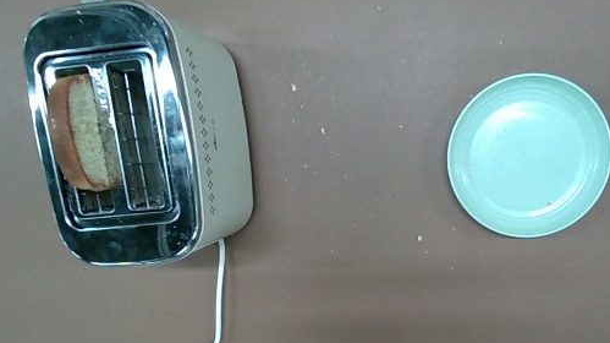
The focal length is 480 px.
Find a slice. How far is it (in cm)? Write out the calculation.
Pixel: (82, 135)
Opposite edges: (69, 76), (94, 189)
Size in pixels = sqrt((94 - 69)^2 + (189 - 76)^2) = 116 px
Real size: about 10.0 cm
Distance from the camera = focal length * real size / size in pixels = 480 * 10.0 / 116 = 41.4 cm
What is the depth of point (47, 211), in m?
0.655
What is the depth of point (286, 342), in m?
0.662
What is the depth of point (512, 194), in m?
0.596
